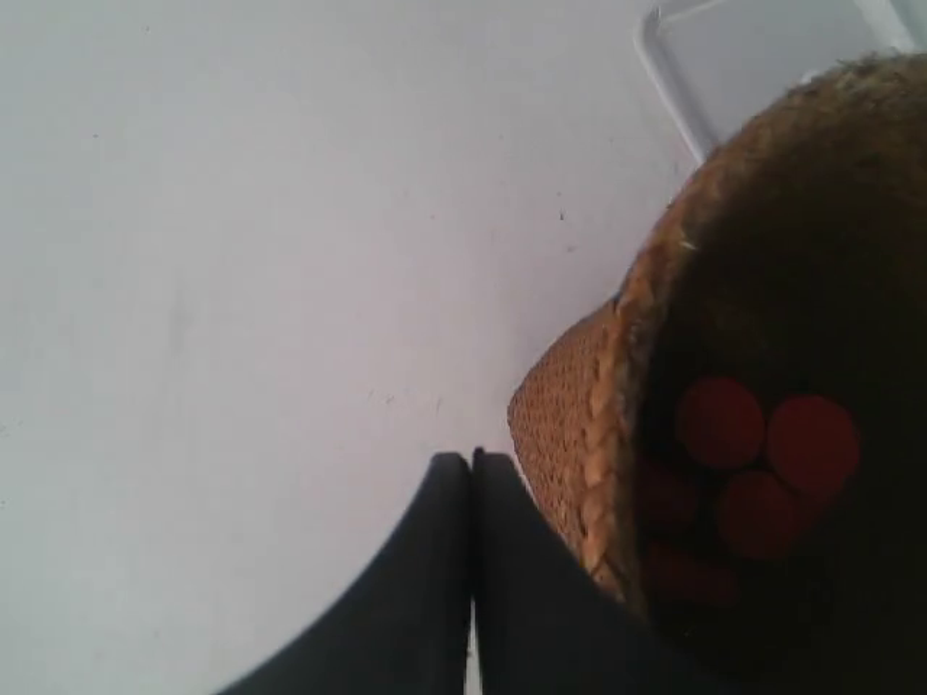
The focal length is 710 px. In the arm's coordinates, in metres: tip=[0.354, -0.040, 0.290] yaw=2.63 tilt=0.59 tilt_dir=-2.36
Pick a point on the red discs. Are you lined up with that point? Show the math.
Red discs: pixel (762, 516)
Where the gripper would land: (371, 474)
Offset right in the image ≈ 0.197 m
Offset up in the image ≈ -0.019 m
Image right, in the arm's axes = (cos(yaw), sin(yaw)) = (cos(2.63), sin(2.63)) = (-0.872, 0.490)
Image up, in the arm's axes = (-sin(yaw), cos(yaw)) = (-0.490, -0.872)
Move = offset right × image right + offset up × image up = 0.197 × (-0.872, 0.490) + (-0.019) × (-0.490, -0.872) = (-0.162, 0.113) m
Goal = tip + move = (0.354, -0.040) + (-0.162, 0.113) = (0.192, 0.073) m
Length of the move = √((-0.162)² + 0.113²) = 0.198 m
Lined up (within 0.02 m)? 0.198 ≥ 0.02, so no
